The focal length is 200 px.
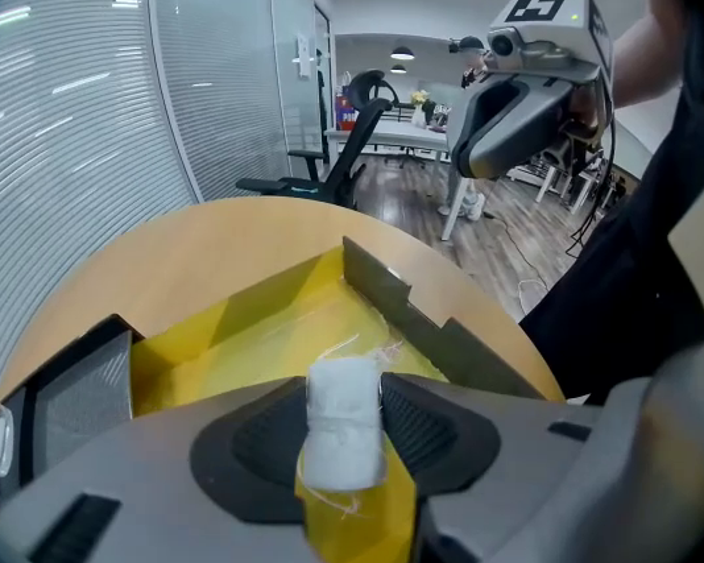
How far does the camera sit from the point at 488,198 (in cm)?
213.3

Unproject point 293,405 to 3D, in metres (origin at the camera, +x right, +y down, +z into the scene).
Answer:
(-0.025, 0.056, 0.079)

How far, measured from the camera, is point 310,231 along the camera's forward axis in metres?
0.288

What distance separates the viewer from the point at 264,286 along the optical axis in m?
0.155

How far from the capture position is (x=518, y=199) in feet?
7.316

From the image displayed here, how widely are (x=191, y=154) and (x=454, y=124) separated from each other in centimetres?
107.8

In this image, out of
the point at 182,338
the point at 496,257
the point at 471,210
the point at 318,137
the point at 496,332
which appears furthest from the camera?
the point at 318,137

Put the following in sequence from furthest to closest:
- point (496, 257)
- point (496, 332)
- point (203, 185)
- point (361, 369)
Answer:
point (496, 257) > point (203, 185) > point (496, 332) > point (361, 369)

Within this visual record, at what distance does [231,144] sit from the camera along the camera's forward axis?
0.877 meters

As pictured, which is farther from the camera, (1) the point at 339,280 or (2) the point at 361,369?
(1) the point at 339,280

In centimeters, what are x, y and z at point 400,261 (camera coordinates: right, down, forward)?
(6.0, -2.4, 24.3)

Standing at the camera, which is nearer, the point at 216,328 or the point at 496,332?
the point at 216,328

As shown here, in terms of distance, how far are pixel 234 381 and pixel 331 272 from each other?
0.131m

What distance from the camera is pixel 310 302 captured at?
0.191 meters

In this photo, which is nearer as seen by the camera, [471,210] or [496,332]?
[496,332]

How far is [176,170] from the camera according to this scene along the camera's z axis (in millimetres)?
606

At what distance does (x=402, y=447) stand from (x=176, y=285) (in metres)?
0.298

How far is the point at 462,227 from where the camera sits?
162.3cm

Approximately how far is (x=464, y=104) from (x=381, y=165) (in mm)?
3197

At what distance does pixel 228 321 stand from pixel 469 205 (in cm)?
200.1

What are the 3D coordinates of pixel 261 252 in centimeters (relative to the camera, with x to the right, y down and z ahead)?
(-12.4, -4.0, 25.5)

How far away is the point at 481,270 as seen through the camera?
49.51 inches

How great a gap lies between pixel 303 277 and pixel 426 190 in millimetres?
2431
